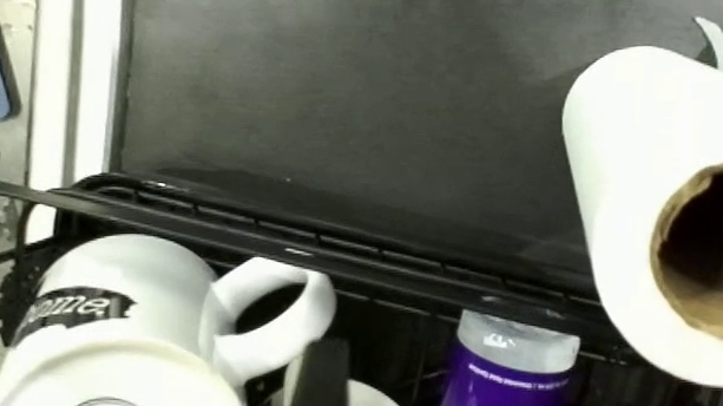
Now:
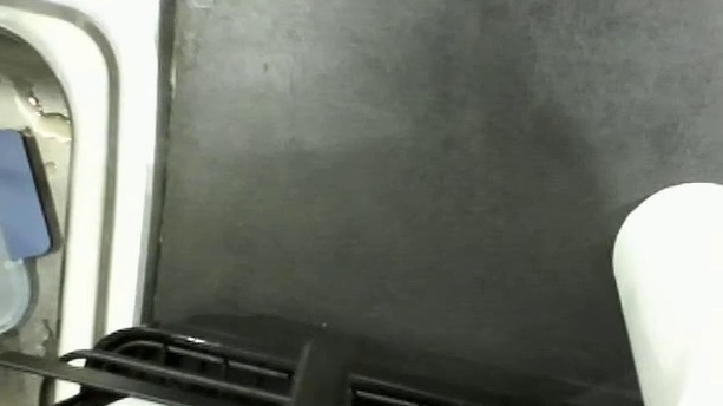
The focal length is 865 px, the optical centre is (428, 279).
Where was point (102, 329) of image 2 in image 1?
[71, 178]
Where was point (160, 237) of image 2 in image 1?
[127, 91]
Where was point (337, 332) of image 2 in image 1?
[301, 186]
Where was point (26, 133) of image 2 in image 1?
out of view
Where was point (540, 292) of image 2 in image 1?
[494, 149]
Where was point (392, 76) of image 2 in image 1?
out of view
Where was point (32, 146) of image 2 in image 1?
out of view
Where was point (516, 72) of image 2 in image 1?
out of view
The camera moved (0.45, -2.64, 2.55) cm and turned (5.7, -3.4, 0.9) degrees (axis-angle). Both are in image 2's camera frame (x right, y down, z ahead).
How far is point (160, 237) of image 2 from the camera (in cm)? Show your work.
Same point in image 1: (127, 91)
Lens distortion: small
Corrected for the turn = (127, 91) rotated by (-5.7, 3.4, -0.9) degrees = (186, 186)
Shift in y = 186 − 237 = -51 px
Pixels from centre = 186 − 279 = -93 px
Depth = (focal length × move down − pixels from centre × move ahead) ÷ shift = (865 × (-2.64) − (-93) × 2.55) ÷ (-51) = (-2283.6 − (-237.15)) ÷ (-51) = -2046.45 ÷ (-51) = 40.1 cm
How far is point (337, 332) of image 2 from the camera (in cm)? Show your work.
Same point in image 1: (301, 186)
Lens distortion: small
Corrected for the turn = (301, 186) rotated by (-5.7, 3.4, -0.9) degrees = (353, 274)
Shift in y = 274 − 332 = -58 px
Pixels from centre = 274 − 279 = -5 px
Depth = (focal length × move down − pixels from centre × move ahead) ÷ shift = (865 × (-2.64) − (-5) × 2.55) ÷ (-58) = (-2283.6 − (-12.75)) ÷ (-58) = -2270.85 ÷ (-58) = 39.2 cm
